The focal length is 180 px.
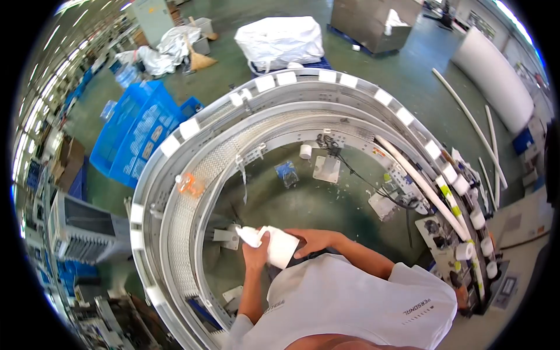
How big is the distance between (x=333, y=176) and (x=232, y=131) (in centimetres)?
116.3

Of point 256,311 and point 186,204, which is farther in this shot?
point 186,204

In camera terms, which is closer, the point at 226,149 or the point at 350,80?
the point at 226,149

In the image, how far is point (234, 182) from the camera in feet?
5.679

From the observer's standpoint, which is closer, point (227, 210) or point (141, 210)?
point (141, 210)

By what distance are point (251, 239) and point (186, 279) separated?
0.681 meters

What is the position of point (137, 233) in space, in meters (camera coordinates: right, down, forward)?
(-0.922, 0.433, 0.760)

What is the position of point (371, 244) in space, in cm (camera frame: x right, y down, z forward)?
(89.2, 84.9, 159.0)

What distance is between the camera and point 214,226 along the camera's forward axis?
1.287m

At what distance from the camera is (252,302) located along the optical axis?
37.6cm

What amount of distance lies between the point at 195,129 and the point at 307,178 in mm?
1153

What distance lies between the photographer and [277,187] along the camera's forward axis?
168.9 cm

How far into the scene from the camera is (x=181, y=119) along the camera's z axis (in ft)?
4.734

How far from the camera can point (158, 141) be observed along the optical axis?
1209 millimetres

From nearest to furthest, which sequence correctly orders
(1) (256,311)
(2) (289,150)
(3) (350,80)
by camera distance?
(1) (256,311), (3) (350,80), (2) (289,150)

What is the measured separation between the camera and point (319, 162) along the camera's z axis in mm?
1847

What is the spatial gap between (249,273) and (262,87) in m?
1.062

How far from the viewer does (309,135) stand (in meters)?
1.083

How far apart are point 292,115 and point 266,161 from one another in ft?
2.886

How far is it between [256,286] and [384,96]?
1289mm

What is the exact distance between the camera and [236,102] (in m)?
1.039

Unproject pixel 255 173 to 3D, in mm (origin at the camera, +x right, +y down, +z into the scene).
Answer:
(-318, 103, 1828)

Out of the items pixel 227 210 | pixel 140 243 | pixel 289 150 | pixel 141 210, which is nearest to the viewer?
pixel 140 243
